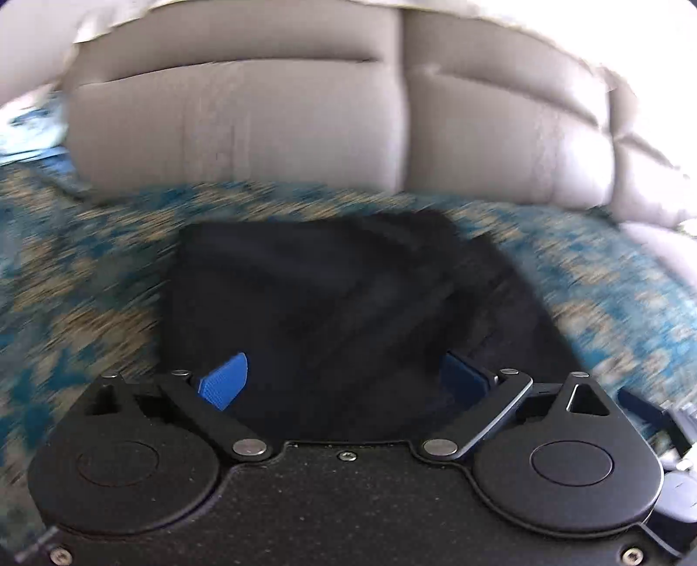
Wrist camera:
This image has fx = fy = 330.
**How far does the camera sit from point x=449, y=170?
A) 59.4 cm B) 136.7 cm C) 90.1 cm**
A)

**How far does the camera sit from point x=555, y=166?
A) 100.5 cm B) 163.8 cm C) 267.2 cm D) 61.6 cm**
D)

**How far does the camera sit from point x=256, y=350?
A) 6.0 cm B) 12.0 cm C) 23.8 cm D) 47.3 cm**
C)

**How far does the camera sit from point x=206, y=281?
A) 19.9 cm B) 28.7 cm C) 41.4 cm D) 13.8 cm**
B)

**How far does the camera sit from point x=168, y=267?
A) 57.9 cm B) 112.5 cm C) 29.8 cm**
C)

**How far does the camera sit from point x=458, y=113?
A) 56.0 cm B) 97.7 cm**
A)

